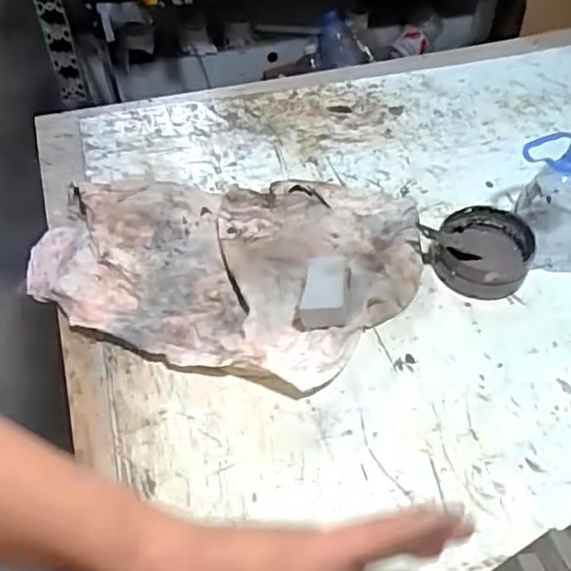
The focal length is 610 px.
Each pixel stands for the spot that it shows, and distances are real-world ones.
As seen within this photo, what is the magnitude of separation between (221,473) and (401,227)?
0.302 meters

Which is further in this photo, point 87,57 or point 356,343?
point 87,57

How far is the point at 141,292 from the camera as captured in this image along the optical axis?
0.592m

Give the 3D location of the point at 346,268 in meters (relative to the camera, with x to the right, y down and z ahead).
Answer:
(0.057, -0.016, 0.570)

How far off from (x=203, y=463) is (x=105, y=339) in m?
0.152

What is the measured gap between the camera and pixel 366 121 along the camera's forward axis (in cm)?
81.2

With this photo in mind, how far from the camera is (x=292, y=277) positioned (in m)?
0.606

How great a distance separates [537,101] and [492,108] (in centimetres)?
7.3

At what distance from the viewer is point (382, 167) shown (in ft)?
2.434

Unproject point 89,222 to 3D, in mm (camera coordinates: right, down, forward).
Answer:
(-201, -64, 634)

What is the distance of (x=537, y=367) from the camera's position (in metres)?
0.542

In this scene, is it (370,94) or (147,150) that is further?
(370,94)

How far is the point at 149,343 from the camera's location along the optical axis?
1.759ft

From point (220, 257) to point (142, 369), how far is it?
0.143 m

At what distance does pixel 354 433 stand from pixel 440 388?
0.087 m

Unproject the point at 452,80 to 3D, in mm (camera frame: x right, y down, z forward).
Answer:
(245, -301, 881)

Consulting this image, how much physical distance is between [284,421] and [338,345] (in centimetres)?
8.2

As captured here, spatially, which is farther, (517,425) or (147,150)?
(147,150)

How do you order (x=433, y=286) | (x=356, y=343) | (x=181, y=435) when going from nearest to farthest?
(x=181, y=435)
(x=356, y=343)
(x=433, y=286)

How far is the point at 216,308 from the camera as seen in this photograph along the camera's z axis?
57.2cm

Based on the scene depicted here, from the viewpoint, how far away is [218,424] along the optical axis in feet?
1.642

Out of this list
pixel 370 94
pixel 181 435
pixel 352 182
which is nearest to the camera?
pixel 181 435

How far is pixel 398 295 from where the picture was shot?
57.5 centimetres
